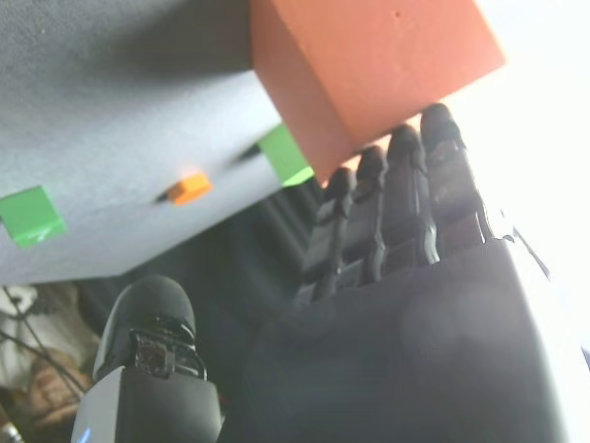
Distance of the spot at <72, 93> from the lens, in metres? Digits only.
0.194
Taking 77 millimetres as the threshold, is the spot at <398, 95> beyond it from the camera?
Yes
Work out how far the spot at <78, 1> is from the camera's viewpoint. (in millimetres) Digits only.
148
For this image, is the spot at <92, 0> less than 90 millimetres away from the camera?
No
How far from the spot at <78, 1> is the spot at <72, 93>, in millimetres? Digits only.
59
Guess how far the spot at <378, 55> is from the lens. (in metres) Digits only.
0.168
